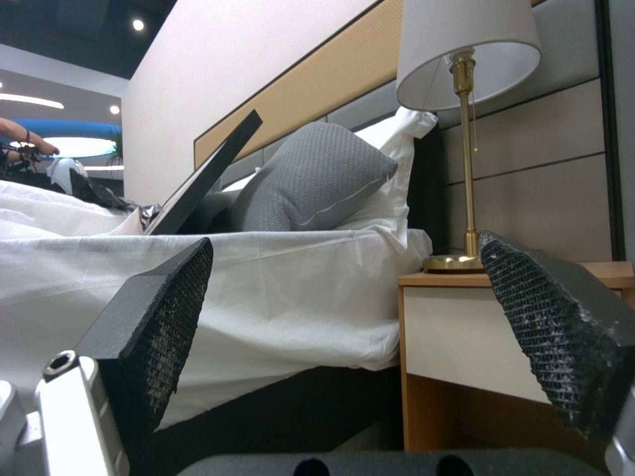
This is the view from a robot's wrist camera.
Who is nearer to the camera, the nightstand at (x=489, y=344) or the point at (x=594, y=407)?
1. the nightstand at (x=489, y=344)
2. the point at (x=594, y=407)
2
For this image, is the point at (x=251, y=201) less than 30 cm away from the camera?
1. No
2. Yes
1
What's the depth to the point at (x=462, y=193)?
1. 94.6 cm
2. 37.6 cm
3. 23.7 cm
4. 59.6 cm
1
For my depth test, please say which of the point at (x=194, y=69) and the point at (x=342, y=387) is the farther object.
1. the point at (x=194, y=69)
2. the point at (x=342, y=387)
1
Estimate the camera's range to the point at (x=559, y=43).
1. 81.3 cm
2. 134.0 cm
1
